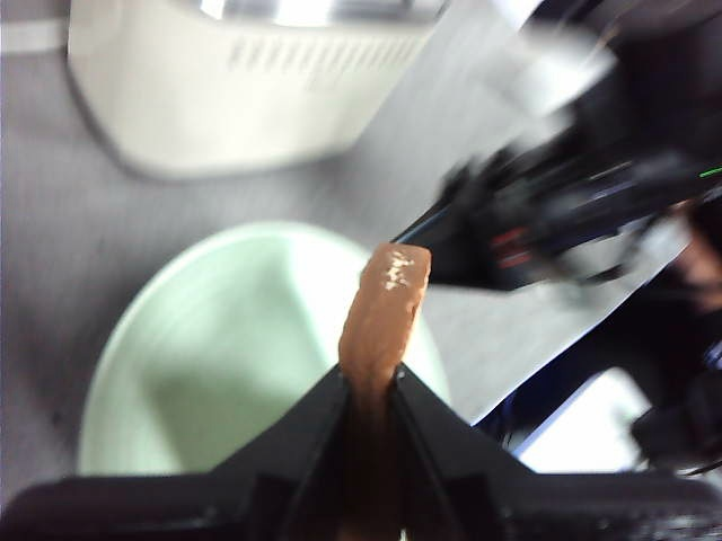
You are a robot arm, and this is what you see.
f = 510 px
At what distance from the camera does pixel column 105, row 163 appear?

About 15.6 inches.

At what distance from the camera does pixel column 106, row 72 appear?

About 13.6 inches.

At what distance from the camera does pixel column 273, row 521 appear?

About 2.6 inches.

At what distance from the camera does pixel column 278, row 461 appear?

About 3.2 inches.

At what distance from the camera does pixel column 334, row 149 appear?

About 19.4 inches.

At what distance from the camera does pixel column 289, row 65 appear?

About 13.5 inches.

